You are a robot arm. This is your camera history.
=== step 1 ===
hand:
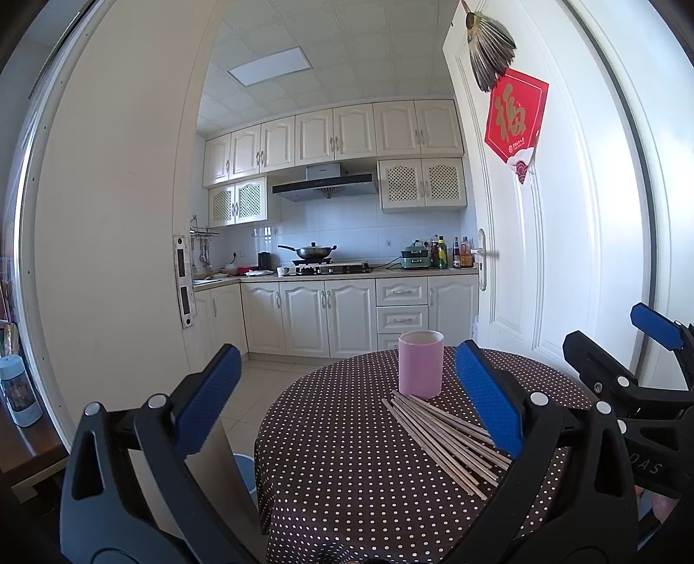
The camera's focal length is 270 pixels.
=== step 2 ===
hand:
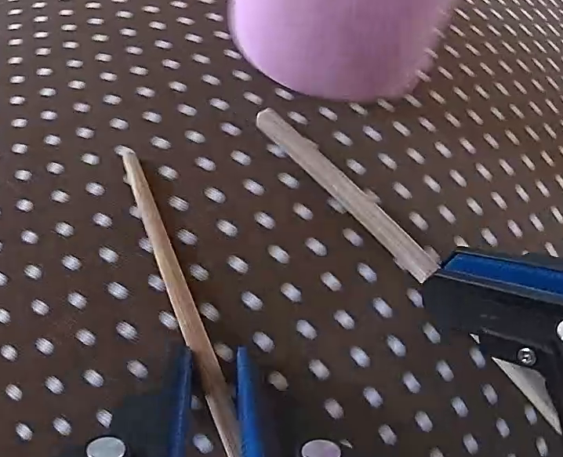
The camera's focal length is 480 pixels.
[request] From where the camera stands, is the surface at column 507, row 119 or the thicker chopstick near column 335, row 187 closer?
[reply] thicker chopstick near column 335, row 187
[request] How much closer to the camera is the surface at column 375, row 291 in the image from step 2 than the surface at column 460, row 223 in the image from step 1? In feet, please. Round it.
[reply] 7
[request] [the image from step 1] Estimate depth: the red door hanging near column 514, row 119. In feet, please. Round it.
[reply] 2
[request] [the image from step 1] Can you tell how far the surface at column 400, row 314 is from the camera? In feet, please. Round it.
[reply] 7
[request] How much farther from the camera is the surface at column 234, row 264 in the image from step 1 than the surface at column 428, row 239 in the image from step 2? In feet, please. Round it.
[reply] 9
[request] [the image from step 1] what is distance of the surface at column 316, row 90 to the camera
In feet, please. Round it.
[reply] 6
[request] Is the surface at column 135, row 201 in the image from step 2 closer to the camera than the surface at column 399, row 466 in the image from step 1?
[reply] yes
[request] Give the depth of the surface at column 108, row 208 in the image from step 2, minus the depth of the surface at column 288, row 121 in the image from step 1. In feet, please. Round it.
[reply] -7
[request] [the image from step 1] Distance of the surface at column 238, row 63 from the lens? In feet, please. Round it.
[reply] 4
